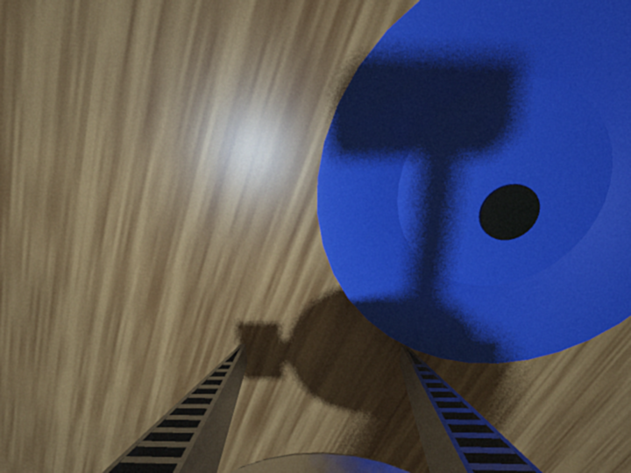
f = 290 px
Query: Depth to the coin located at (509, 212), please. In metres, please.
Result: 0.124 metres
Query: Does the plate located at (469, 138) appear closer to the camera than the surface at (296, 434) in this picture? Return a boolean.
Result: True
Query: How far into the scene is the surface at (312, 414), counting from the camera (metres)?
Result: 0.169 metres
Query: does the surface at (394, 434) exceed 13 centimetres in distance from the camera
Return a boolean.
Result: True
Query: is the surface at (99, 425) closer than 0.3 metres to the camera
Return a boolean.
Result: True
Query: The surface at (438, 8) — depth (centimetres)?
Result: 9.4 centimetres
